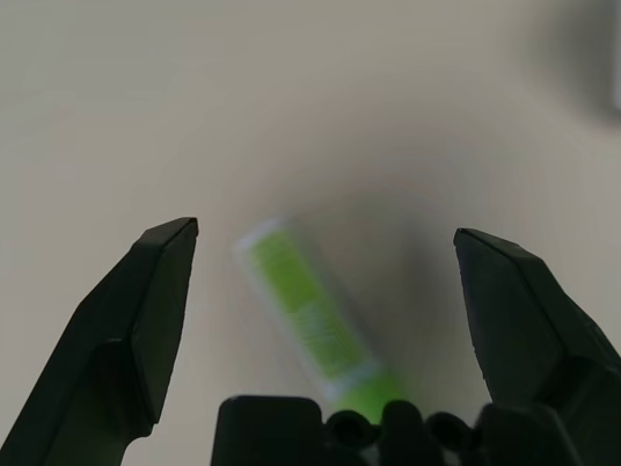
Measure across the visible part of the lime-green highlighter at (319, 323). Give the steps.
Real size ~ 2.3 cm
Edges: (295, 341), (341, 308)
Apparent size = sqrt((341 - 295)**2 + (341 - 308)**2) = 57 px
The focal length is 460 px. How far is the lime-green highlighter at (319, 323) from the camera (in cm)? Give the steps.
Depth = focal length * real size / apparent size = 460 * 2.3 / 57 = 18.6 cm
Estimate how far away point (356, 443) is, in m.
0.062
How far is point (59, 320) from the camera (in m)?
0.232
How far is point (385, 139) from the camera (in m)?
0.195
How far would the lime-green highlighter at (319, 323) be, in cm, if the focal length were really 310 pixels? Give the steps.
Depth = focal length * real size / apparent size = 310 * 2.3 / 57 = 12.5 cm
